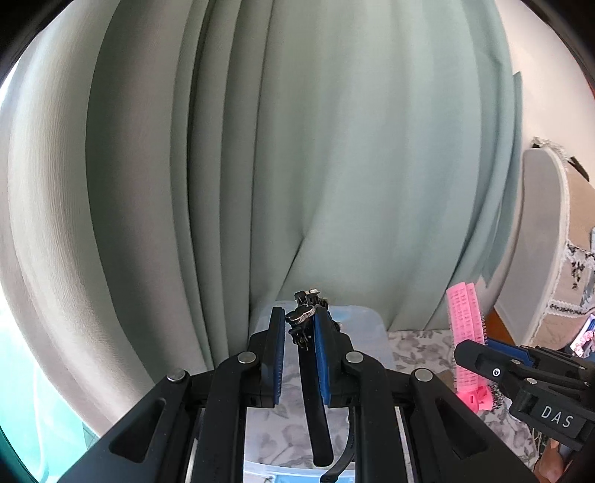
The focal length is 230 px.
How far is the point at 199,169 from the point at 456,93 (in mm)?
460

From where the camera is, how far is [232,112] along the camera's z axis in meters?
0.294

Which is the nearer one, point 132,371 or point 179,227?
point 132,371

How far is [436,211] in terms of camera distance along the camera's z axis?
0.375m

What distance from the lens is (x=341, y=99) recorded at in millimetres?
292

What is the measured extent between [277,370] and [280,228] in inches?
13.79

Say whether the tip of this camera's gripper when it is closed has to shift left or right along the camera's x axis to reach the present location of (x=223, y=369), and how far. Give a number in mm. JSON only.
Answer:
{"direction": "left", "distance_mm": 27}

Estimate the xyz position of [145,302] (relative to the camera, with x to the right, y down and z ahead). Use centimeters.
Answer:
(-14.2, 4.5, 17.7)

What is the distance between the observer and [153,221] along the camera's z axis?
15.8cm

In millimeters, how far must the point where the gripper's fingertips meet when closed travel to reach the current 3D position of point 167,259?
127

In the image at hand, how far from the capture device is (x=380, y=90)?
0.881 feet

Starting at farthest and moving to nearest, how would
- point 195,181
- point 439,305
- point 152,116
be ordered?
point 439,305
point 195,181
point 152,116

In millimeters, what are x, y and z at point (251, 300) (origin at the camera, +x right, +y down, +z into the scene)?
(-104, 103, 509)

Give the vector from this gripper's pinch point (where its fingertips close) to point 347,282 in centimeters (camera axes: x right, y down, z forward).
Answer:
(10.3, 1.9, 31.8)

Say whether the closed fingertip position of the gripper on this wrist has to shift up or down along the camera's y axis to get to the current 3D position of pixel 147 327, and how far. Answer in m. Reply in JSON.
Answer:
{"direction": "down", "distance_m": 0.038}

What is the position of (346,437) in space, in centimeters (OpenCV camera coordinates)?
(8.7, 31.8, 29.6)

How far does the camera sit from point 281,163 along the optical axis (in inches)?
14.39

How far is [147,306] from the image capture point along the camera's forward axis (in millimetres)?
180

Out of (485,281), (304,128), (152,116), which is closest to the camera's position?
(152,116)

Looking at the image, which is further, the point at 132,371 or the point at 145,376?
the point at 145,376

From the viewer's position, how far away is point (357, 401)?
66mm

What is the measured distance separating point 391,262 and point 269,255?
9.87 inches

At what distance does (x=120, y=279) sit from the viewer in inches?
6.07

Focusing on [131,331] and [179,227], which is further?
[179,227]

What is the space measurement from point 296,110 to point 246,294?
0.376 meters

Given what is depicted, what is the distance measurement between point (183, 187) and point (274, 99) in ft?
0.730

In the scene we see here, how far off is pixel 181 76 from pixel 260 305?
455mm
